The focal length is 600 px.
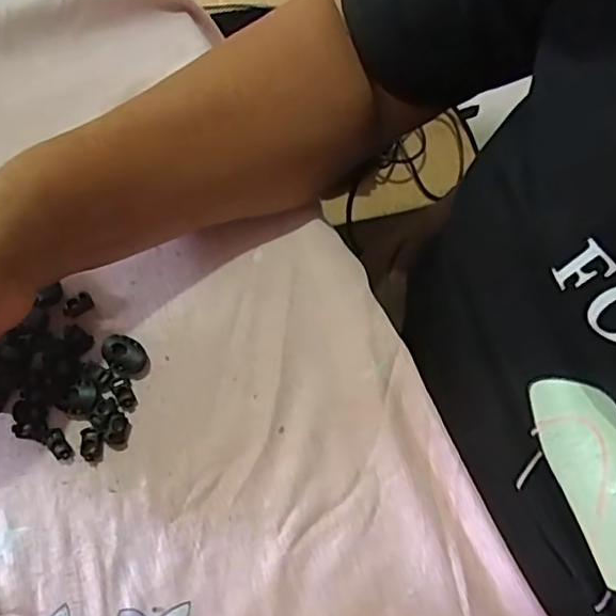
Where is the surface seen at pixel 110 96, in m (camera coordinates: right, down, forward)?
(-0.124, -0.131, 0.375)

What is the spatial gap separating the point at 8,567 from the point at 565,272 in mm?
262

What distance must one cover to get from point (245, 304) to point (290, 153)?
0.08 metres

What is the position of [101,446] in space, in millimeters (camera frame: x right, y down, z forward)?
(-101, 68, 282)

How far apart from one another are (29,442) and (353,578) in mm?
168

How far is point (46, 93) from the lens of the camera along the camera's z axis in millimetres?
364

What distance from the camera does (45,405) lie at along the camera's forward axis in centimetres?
28.7

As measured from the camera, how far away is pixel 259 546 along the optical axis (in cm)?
27.5

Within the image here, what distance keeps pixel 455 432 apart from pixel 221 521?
0.12 meters

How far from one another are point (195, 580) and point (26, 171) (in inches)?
7.61

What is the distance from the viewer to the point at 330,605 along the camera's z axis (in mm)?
267

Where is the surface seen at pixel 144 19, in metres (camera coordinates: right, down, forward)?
(-0.103, -0.179, 0.382)

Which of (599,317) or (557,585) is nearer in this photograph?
(599,317)

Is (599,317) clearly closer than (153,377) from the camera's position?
Yes

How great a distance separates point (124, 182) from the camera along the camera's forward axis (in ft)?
0.87

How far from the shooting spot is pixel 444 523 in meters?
0.29

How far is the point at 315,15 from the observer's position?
1.015ft

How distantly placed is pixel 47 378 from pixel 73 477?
0.166ft

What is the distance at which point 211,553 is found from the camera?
27.1 centimetres

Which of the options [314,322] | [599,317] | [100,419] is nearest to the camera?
[599,317]

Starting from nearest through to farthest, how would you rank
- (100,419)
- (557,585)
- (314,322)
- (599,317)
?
(599,317), (557,585), (100,419), (314,322)

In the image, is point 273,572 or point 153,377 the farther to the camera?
point 153,377

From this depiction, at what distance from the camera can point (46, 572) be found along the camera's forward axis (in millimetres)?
259
